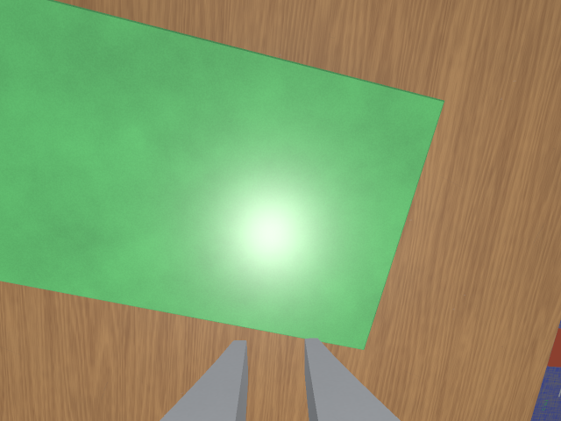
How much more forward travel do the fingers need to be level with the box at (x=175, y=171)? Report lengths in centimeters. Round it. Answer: 12 centimeters
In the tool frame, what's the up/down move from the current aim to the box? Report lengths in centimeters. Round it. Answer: 3 centimeters up
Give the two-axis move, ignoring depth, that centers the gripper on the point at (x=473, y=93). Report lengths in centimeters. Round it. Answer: 14 centimeters to the right / 7 centimeters up
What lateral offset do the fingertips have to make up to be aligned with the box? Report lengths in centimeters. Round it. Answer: 5 centimeters to the left
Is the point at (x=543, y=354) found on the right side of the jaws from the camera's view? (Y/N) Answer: Y
